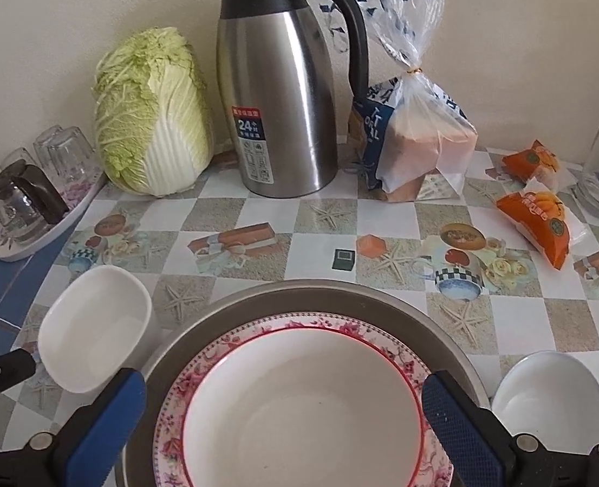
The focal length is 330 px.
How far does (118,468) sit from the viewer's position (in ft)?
0.477

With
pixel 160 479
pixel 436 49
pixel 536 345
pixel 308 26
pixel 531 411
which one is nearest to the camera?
pixel 160 479

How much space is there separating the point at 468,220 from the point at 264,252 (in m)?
0.233

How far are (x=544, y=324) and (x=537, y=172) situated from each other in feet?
0.708

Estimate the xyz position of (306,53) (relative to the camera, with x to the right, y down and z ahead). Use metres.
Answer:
(0.009, -0.190, 0.294)

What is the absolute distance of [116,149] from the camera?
0.330 metres

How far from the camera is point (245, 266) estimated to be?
326 millimetres

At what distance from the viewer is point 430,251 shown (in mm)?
319

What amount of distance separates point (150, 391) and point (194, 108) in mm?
299

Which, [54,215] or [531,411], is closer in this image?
[531,411]

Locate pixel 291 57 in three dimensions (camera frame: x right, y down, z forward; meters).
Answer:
(-0.006, -0.182, 0.290)

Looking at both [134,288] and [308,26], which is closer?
[134,288]

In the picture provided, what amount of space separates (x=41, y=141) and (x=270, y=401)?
22.83 inches

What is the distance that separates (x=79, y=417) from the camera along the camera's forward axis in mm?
67

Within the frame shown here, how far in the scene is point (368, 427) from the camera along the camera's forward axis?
0.187 m

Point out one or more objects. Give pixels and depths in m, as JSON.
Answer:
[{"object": "wide metal basin", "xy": [438, 330], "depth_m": 0.208}, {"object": "round white bowl", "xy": [552, 406], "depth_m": 0.180}, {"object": "white rectangular bowl", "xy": [97, 325], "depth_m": 0.276}, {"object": "steel thermos jug", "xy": [281, 91], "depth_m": 0.308}, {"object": "floral-rimmed plate", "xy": [303, 444], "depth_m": 0.187}, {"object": "bagged bread loaf", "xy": [416, 135], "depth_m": 0.294}]

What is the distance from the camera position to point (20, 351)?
14.3cm

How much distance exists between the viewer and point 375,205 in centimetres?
37.2
